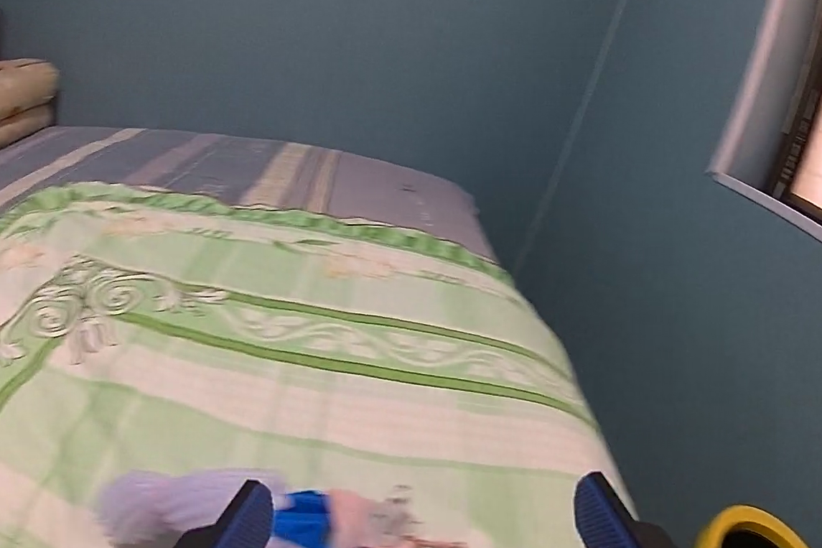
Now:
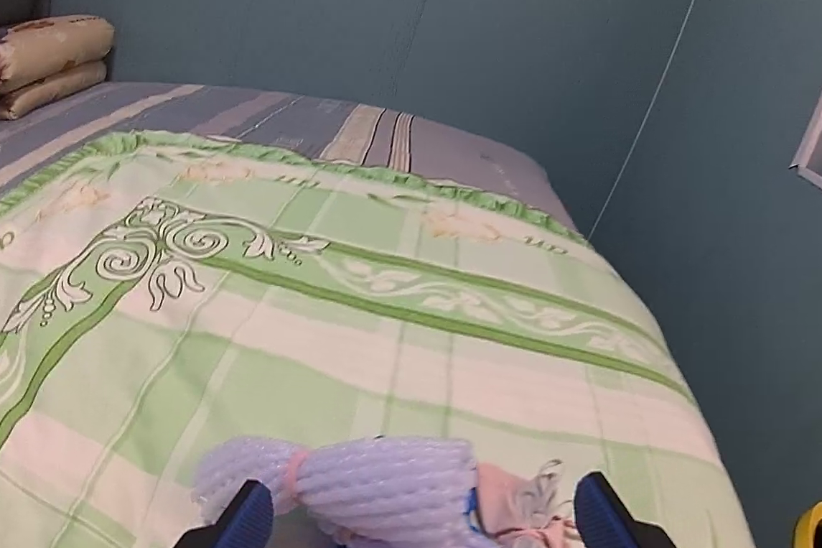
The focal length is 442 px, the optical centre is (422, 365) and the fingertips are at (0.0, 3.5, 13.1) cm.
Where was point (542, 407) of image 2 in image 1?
[410, 436]
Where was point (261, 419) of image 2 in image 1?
[156, 457]
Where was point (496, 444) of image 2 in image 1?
[358, 471]
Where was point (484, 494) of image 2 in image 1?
[340, 516]
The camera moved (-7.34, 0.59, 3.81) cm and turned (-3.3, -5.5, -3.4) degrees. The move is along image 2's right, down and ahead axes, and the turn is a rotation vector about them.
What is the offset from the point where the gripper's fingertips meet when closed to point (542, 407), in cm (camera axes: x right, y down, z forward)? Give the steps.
Match in image 1: (410, 436)
Lens distortion: small
Corrected for the turn = (410, 436) rotated by (3.3, 5.5, 3.4) degrees = (449, 411)
Parallax in x = 449 - 542 = -93 px
Pixels from centre = 449 - 422 = 27 px
Depth = (focal length × move right - pixels from centre × move ahead) / parallax = (442 × (-7.34) - 27 × 3.81) / (-93) = (-3244.28 - 102.87) / (-93) = -3347.15 / (-93) = 36.0 cm
Right of the camera ≈ 10.0 cm
Down from the camera ≈ 3.5 cm
Offset = (right, down, depth) - fingertips = (10.0, 3.5, 36.0) - (0.0, 3.5, 13.1) = (10.0, 0.0, 22.9) cm
Between the fingers? no
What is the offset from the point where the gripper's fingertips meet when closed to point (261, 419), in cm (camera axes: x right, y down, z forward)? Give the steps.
Match in image 1: (156, 457)
Lens distortion: too large to triangulate
Depth ≈ 27.7 cm
Right of the camera ≈ -10.6 cm
Down from the camera ≈ 3.6 cm
Offset = (right, down, depth) - fingertips = (-10.6, 3.6, 27.7) - (0.0, 3.5, 13.1) = (-10.6, 0.1, 14.6) cm
Between the fingers? no
